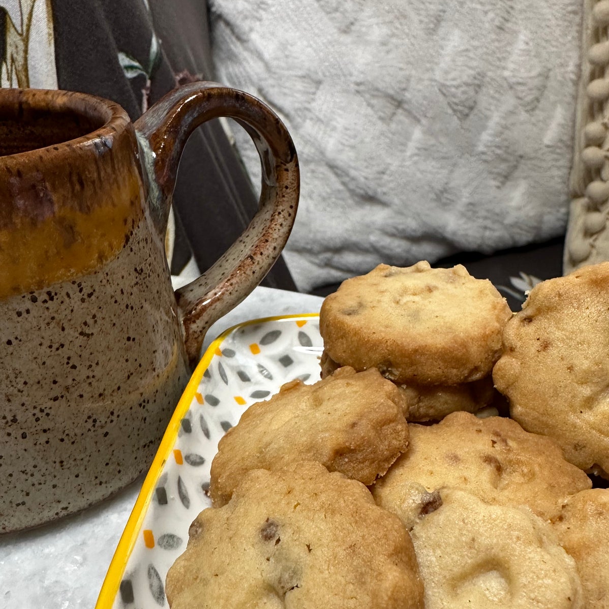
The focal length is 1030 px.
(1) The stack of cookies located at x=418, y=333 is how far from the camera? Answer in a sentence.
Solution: The distance from the camera to the stack of cookies located at x=418, y=333 is 10.0 inches.
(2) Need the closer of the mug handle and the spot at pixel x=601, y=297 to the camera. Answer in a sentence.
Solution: Of the spot at pixel x=601, y=297 and the mug handle, the one nearer the lens is the spot at pixel x=601, y=297.
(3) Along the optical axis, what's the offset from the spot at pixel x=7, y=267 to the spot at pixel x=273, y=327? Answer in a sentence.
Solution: The distance from the camera to the spot at pixel x=273, y=327 exceeds that to the spot at pixel x=7, y=267 by 3.9 inches.
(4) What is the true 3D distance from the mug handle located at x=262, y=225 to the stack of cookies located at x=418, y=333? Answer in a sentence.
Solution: The Euclidean distance from the mug handle located at x=262, y=225 to the stack of cookies located at x=418, y=333 measures 2.6 inches.
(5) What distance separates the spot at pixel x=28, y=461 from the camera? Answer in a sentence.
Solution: From the lens, the spot at pixel x=28, y=461 is about 9.1 inches away.
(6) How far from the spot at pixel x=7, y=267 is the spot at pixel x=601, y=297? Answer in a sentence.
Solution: Going straight from the spot at pixel x=601, y=297 to the spot at pixel x=7, y=267 covers 5.3 inches.
